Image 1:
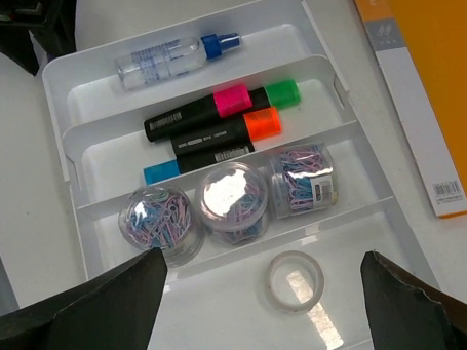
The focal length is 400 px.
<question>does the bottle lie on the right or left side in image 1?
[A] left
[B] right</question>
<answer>A</answer>
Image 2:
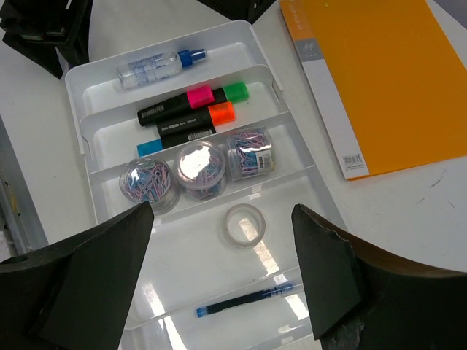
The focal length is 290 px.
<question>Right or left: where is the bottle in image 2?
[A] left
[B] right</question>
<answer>A</answer>
